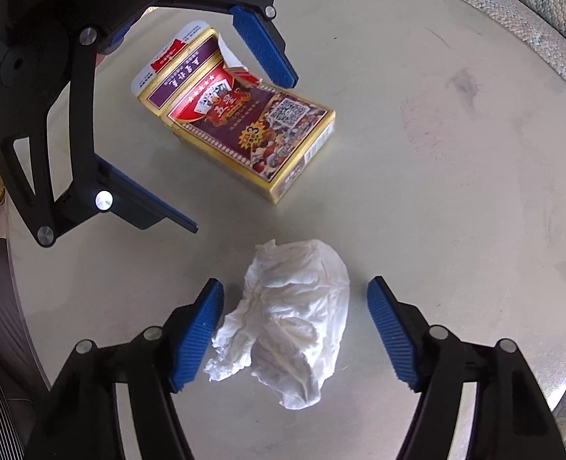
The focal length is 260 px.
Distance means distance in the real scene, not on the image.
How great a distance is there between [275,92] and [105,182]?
10.5 cm

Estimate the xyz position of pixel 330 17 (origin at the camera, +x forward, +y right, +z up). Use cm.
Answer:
(18.4, 4.3, 20.4)

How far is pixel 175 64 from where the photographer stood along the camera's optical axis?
116mm

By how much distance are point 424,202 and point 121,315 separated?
194mm

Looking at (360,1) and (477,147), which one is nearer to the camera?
(477,147)

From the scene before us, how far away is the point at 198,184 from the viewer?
0.15m

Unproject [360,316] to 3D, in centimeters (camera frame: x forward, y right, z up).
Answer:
(11.9, 3.8, -4.3)

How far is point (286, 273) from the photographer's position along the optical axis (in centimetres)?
9.8

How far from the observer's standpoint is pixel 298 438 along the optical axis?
10.5 centimetres

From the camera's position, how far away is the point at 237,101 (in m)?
0.14

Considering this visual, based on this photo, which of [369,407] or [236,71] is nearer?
[369,407]

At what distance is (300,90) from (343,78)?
0.03m

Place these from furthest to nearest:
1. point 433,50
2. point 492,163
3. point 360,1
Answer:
point 360,1 → point 433,50 → point 492,163

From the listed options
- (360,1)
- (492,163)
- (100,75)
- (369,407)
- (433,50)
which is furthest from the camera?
(100,75)

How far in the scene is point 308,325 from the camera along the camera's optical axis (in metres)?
0.10

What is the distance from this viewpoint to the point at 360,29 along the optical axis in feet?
0.57

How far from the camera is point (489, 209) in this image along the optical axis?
0.12 m

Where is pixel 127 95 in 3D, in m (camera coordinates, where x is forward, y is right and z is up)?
(0.187, -0.148, 0.122)

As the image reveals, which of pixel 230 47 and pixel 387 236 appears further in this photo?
pixel 230 47

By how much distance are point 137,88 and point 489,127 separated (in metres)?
0.24

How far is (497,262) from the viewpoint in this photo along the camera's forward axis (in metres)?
0.11

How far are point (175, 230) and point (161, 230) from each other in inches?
0.41

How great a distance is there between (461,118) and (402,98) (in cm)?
4.8
